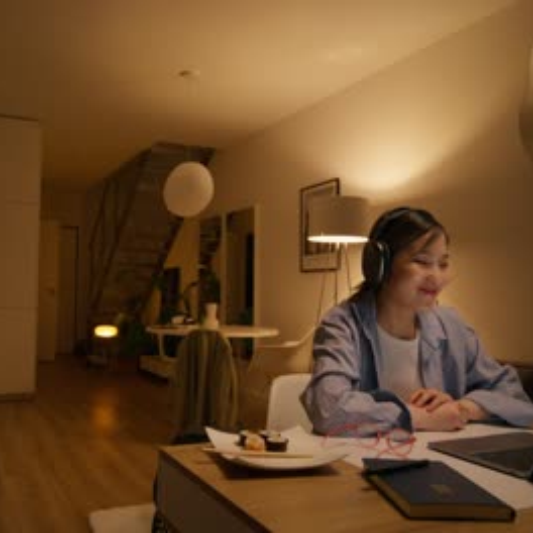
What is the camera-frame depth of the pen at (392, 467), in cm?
88.9
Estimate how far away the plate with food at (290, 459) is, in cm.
98.5
